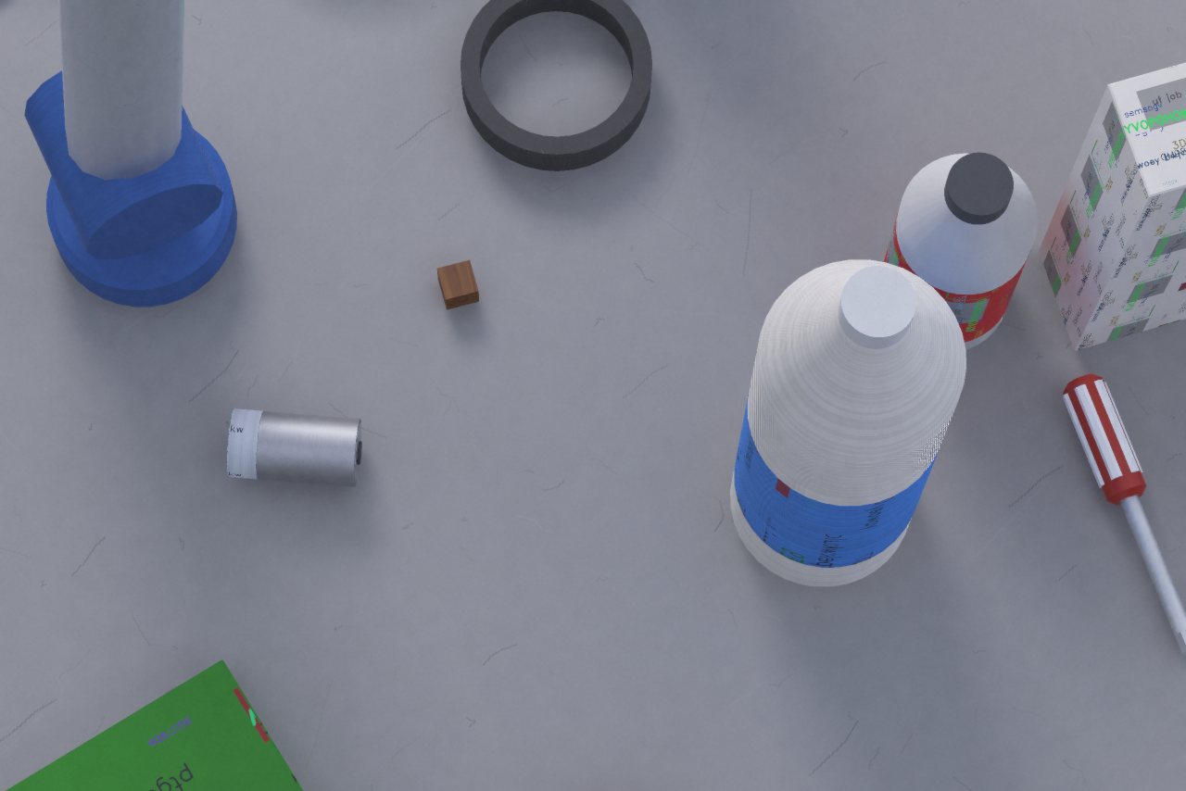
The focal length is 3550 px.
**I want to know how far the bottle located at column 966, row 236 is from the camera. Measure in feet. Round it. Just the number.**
5

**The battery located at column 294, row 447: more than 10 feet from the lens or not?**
no

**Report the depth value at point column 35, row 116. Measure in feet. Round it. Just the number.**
5

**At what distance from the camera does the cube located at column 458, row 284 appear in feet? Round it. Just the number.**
6

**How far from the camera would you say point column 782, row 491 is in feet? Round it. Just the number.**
5

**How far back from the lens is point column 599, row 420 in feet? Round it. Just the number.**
6

